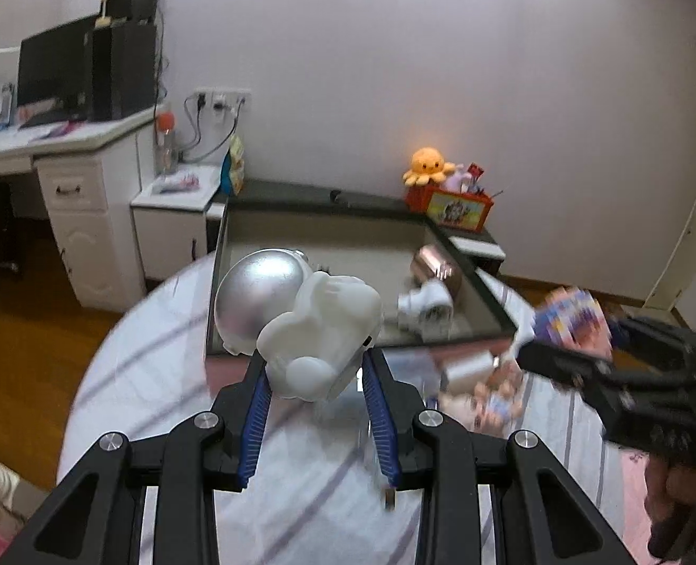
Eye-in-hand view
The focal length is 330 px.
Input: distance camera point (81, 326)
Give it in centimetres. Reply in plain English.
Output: Close to 96.8 cm.
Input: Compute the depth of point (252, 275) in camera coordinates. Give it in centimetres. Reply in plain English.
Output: 12.4 cm or so.
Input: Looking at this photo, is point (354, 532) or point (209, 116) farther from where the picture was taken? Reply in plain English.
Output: point (209, 116)
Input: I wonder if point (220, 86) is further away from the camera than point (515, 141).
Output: nope
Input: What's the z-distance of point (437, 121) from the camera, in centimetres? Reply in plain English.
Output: Maybe 123.3 cm.
